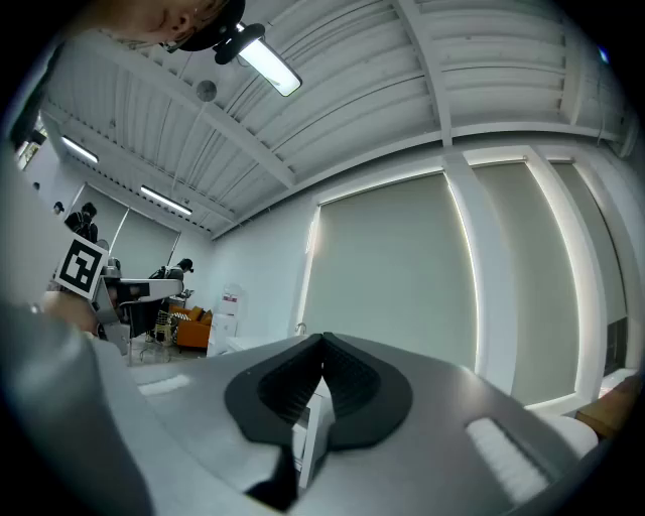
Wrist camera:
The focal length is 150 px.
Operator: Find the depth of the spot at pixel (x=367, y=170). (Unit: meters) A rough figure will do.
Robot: 1.58 m or so.
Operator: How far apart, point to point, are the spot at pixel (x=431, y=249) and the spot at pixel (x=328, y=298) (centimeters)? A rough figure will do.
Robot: Straight line: 105 cm.
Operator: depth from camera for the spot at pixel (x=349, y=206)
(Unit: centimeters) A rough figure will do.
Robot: Looks like 178 cm.
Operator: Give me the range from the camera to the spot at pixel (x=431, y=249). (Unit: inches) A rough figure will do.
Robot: It's 44 in away.
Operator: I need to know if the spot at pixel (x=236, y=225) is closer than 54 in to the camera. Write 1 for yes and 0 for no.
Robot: 0
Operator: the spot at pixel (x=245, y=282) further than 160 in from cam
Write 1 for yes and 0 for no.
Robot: 0
